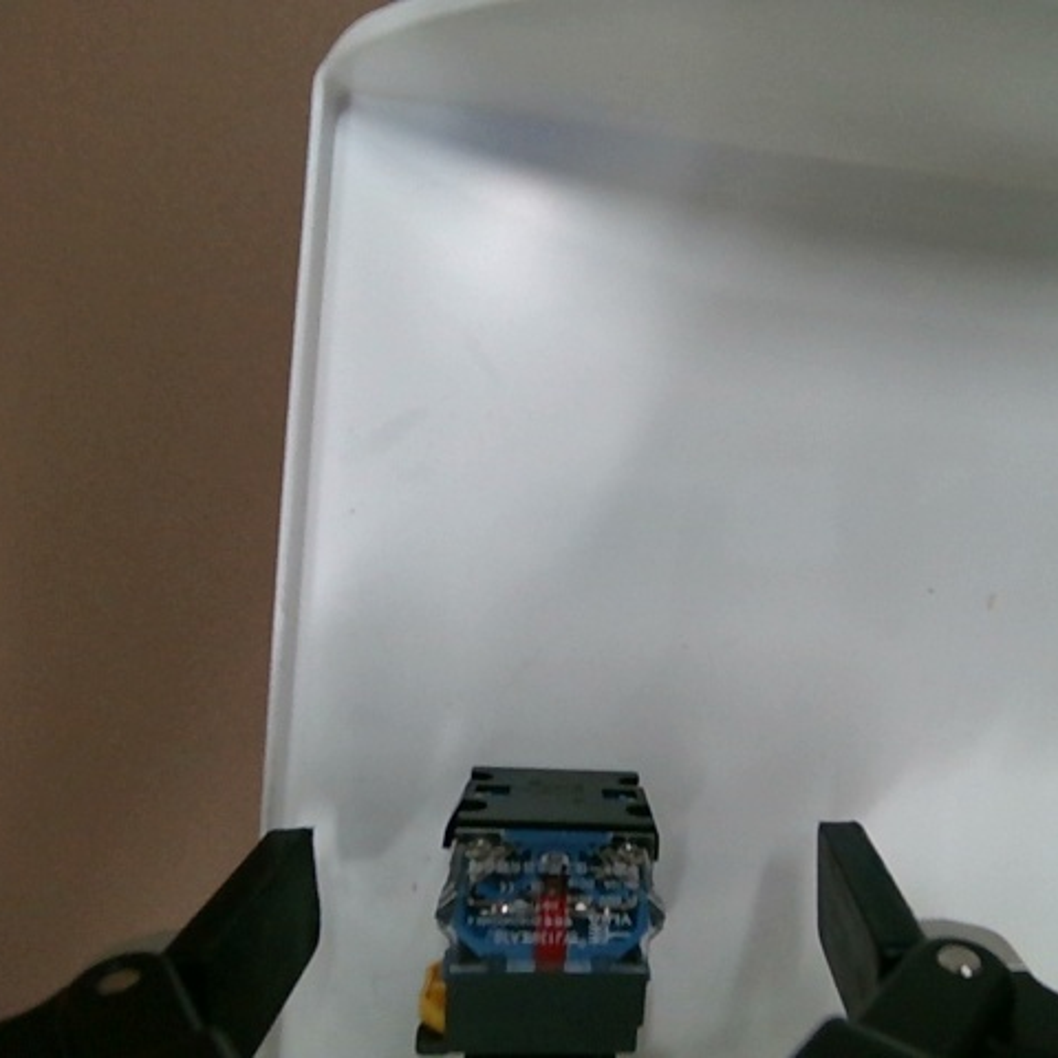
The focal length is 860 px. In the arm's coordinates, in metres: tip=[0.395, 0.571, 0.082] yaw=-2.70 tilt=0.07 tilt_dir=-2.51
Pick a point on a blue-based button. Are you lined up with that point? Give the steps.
Blue-based button: pixel (549, 913)
Going straight down, the gripper lands at: (568, 843)
Gap right in the image: about -0.004 m
Gap up in the image: about 0.002 m
Image right, in the arm's axes = (cos(yaw), sin(yaw)) = (cos(-2.70), sin(-2.70)) = (-0.904, -0.427)
Image up, in the arm's axes = (-sin(yaw), cos(yaw)) = (0.427, -0.904)
Move = gap right * image right + gap up * image up = -0.004 * (-0.904, -0.427) + 0.002 * (0.427, -0.904) = (0.004, 0.000) m
Target = tip + move = (0.395, 0.571) + (0.004, 0.000) = (0.399, 0.571) m
Length of the move = sqrt(0.004^2 + 0.000^2) = 0.004 m
Lined up (within 0.02 m)? 0.004 < 0.02, so yes
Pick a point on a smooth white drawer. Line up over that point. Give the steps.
Smooth white drawer: pixel (796, 554)
Going straight down, the gripper lands at: (568, 843)
Gap right in the image: about 0.045 m
Gap up in the image: about 0.055 m
Image right, in the arm's axes = (cos(yaw), sin(yaw)) = (cos(-2.70), sin(-2.70)) = (-0.904, -0.427)
Image up, in the arm's axes = (-sin(yaw), cos(yaw)) = (0.427, -0.904)
Move = gap right * image right + gap up * image up = 0.045 * (-0.904, -0.427) + 0.055 * (0.427, -0.904) = (-0.017, -0.069) m
Target = tip + move = (0.395, 0.571) + (-0.017, -0.069) = (0.378, 0.502) m
Length of the move = sqrt((-0.017)^2 + (-0.069)^2) = 0.071 m
Lined up already (within 0.02 m)? 0.071 >= 0.02, so no
